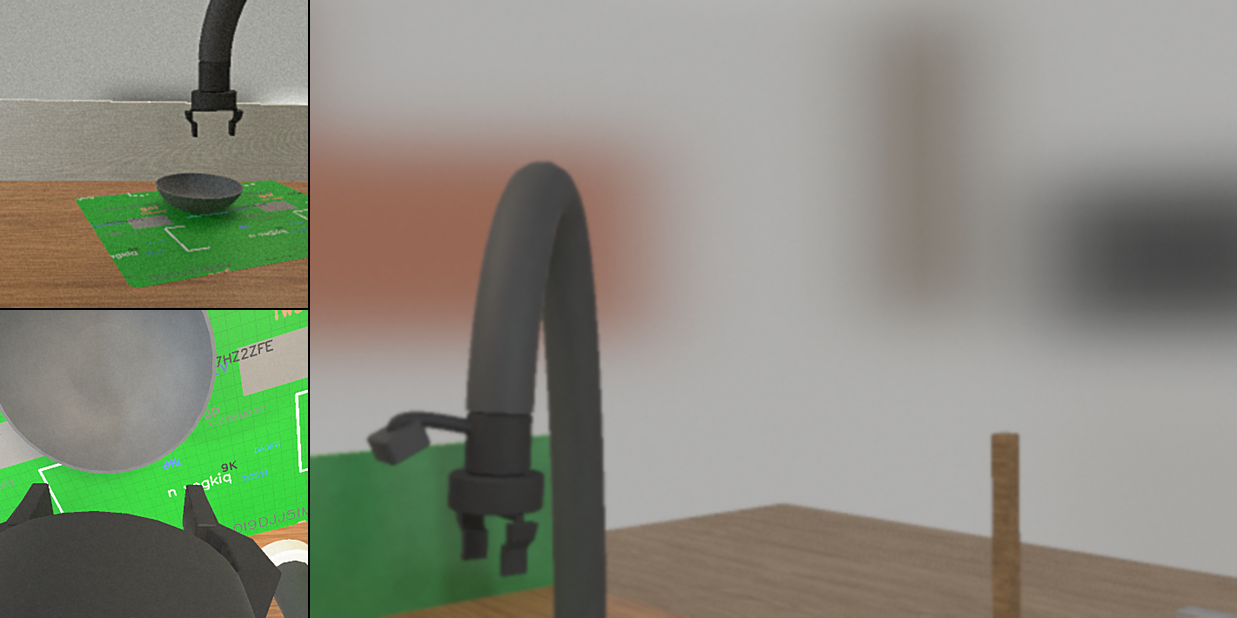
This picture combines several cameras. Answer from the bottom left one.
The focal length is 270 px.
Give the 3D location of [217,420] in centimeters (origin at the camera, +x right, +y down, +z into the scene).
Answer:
(6.5, -4.6, 28.0)

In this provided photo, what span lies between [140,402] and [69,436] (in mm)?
76

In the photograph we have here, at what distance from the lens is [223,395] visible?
0.268 metres

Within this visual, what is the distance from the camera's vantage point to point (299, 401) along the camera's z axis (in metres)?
0.278

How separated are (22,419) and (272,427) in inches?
9.76

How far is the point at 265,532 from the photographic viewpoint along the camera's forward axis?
0.362 m

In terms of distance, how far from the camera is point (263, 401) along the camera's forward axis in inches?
10.81

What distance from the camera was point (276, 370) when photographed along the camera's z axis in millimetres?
260

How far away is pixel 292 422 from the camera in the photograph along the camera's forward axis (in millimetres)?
289

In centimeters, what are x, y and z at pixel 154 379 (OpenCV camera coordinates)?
(0.0, -8.0, 24.9)

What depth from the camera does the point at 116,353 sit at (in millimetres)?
235

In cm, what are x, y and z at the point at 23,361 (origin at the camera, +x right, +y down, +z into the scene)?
(-11.0, -8.7, 21.5)

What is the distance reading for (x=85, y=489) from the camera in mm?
306

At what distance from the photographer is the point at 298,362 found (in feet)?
0.849
